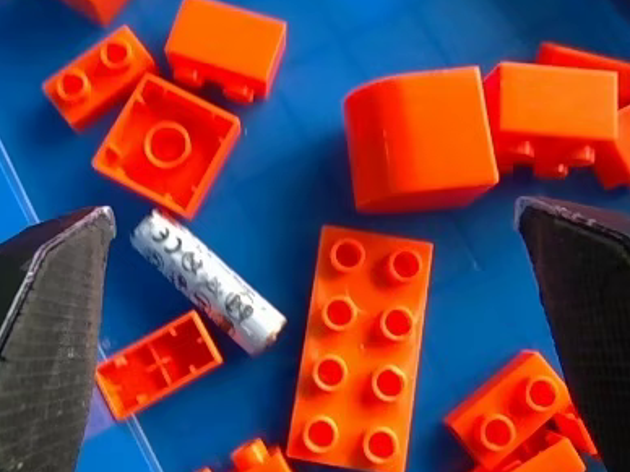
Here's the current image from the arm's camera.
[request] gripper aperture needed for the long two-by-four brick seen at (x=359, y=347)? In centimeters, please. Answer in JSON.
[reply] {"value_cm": 3.0}
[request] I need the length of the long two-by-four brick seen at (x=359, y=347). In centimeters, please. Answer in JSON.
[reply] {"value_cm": 5.9}
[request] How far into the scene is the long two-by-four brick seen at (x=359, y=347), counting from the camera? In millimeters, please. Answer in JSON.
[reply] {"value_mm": 164}
